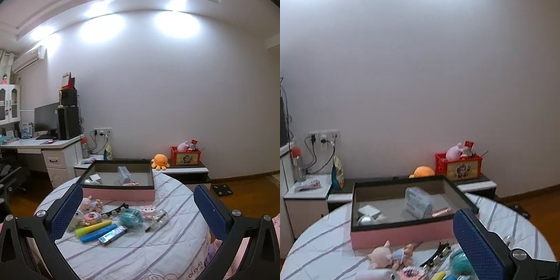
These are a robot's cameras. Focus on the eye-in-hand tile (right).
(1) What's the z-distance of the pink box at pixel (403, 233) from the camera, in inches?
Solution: Roughly 15.6 in from the viewpoint.
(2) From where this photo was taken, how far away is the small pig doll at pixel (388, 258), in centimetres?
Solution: Its depth is about 32.3 cm.
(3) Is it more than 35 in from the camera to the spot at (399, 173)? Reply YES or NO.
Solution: YES
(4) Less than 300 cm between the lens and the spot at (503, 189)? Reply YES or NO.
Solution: YES
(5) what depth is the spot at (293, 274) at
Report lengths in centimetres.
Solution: Estimated at 26.9 cm.
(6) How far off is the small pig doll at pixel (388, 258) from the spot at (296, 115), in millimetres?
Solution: Somewhere around 1442 mm.
